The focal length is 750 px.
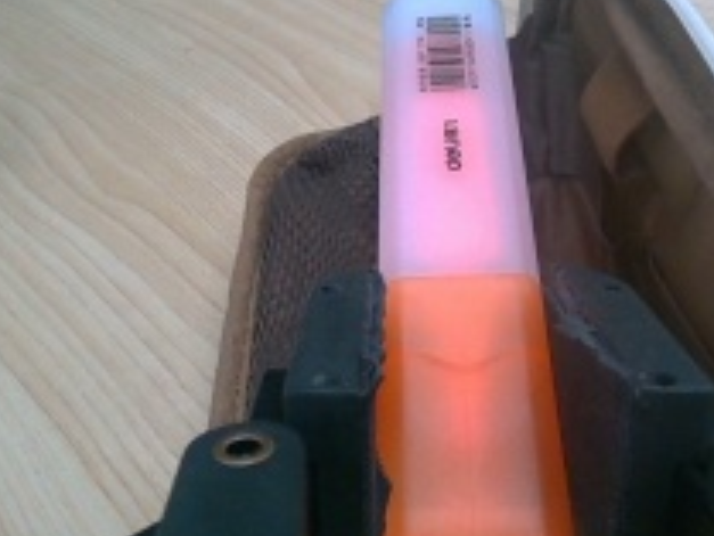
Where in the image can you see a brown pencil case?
[708, 257]

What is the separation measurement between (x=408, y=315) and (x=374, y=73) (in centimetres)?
27.1

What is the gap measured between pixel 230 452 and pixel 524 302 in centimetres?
4.7

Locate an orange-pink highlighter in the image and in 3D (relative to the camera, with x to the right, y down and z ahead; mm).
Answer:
(456, 220), at (15, -7, 114)

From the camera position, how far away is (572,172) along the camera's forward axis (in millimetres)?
242

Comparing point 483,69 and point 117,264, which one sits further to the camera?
point 117,264

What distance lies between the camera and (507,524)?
0.083m

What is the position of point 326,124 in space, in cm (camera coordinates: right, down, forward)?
(-1.3, -6.3, 33.0)

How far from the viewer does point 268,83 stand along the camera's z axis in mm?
361

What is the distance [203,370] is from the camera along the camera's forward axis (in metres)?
0.242

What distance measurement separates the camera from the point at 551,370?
9.3 centimetres

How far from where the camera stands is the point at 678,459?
2.80 inches

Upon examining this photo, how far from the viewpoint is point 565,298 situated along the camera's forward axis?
9.2 cm

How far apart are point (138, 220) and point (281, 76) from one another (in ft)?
0.355

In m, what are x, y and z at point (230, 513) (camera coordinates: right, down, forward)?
(-0.010, 0.020, 0.061)

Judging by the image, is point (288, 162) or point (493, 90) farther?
point (288, 162)

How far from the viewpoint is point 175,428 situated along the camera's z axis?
0.747 feet

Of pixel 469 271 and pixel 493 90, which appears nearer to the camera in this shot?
pixel 469 271

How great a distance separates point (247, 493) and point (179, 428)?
17.2cm
